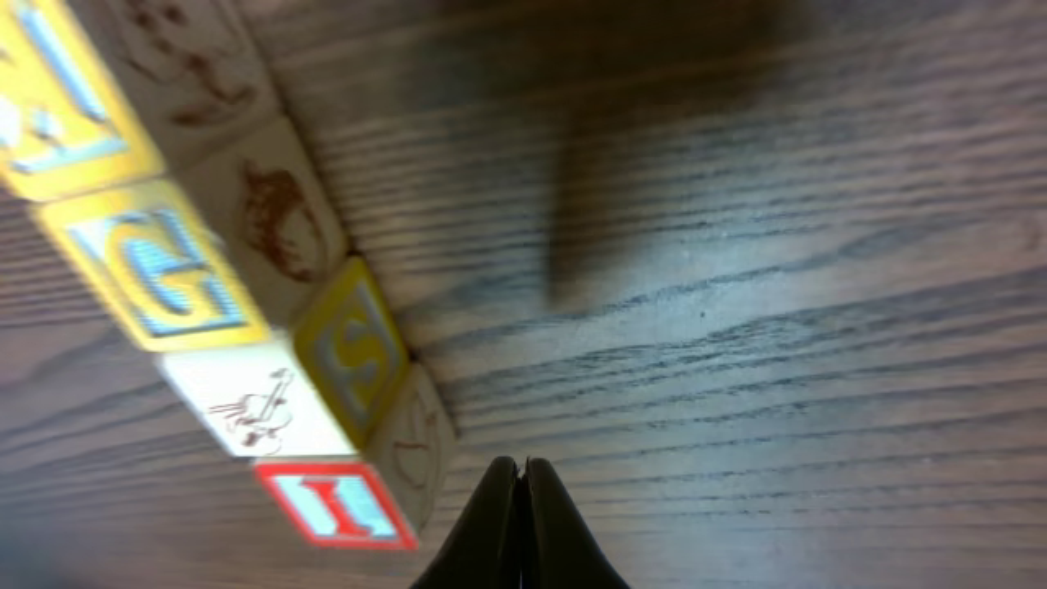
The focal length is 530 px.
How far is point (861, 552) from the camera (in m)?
0.135
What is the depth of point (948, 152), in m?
0.080
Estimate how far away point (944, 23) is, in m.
0.072
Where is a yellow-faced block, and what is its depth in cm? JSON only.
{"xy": [128, 234], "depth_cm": 8.1}
